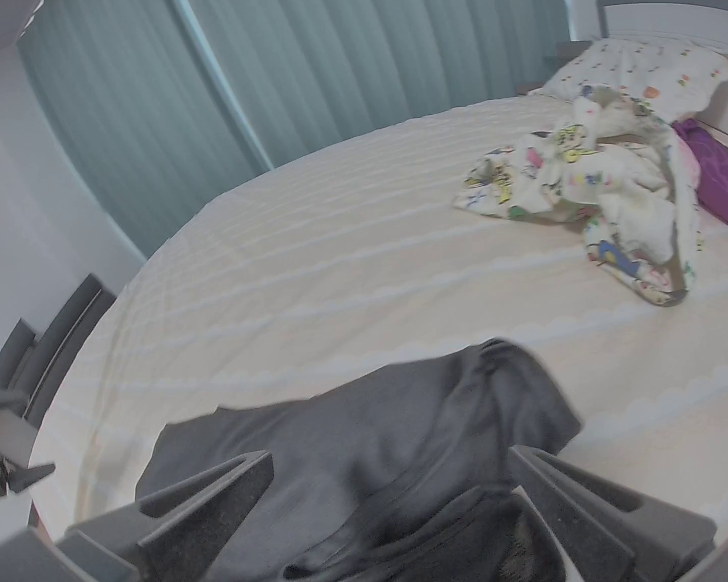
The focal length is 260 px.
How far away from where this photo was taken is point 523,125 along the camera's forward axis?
1.741 ft

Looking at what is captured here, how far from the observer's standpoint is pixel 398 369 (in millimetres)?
166

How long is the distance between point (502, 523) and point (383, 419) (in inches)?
3.30

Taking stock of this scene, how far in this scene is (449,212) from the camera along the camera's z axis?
32.0cm

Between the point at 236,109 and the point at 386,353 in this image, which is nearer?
the point at 386,353

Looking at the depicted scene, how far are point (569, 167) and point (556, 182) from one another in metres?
0.03

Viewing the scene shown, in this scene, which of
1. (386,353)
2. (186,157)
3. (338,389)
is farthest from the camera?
(186,157)

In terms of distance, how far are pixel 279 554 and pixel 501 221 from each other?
34.5 cm

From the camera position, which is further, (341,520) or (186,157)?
(186,157)

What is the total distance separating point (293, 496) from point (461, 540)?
3.55 inches

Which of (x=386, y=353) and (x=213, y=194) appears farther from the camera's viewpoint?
(x=213, y=194)

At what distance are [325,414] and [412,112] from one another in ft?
4.96

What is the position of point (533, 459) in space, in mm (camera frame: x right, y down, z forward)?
(57, 56, 66)

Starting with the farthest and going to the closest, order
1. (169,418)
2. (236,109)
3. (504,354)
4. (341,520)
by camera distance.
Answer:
(236,109)
(169,418)
(504,354)
(341,520)

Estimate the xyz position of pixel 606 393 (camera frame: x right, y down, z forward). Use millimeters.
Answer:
(148, 59, 113)

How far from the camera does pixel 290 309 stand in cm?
28.5

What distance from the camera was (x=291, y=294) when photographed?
306 mm

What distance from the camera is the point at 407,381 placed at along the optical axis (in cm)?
15.5

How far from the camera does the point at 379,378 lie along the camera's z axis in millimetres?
164

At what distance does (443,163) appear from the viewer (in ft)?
1.52

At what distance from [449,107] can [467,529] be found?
159.1 centimetres

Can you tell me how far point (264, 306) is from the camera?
1.024ft

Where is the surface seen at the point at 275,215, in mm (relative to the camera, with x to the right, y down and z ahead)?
(-199, -172, 573)
